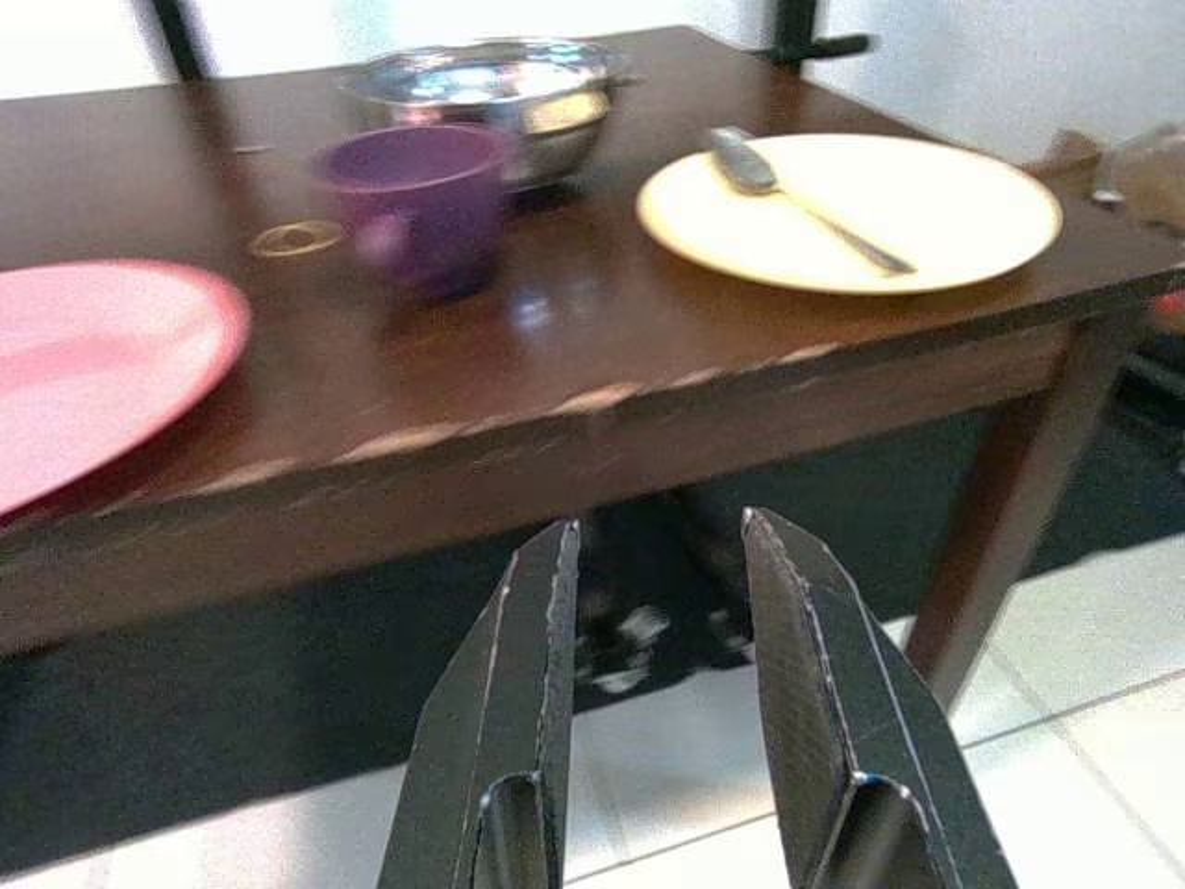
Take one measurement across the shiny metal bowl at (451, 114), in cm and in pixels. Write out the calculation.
Actual size ≈ 15.1 cm
Opposite edges: (361, 114), (606, 114)
Apparent size = 606 − 361 = 245 px
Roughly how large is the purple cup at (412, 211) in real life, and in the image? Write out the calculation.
Actual size ≈ 7.9 cm
Opposite edges: (339, 211), (502, 211)
Apparent size = 502 − 339 = 163 px
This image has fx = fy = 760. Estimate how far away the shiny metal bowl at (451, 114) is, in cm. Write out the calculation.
Distance = focal length × actual size ÷ apparent size = 760 × 15.1 ÷ 245 = 46.8 cm
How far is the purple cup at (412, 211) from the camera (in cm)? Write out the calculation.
Distance = focal length × actual size ÷ apparent size = 760 × 7.9 ÷ 163 = 36.8 cm
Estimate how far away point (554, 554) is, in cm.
9.6
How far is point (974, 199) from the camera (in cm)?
44.0
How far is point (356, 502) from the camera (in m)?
0.320
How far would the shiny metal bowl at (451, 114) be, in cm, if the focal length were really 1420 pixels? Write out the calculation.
Distance = focal length × actual size ÷ apparent size = 1420 × 15.1 ÷ 245 = 87.5 cm
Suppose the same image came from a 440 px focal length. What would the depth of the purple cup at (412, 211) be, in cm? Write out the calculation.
Distance = focal length × actual size ÷ apparent size = 440 × 7.9 ÷ 163 = 21.3 cm
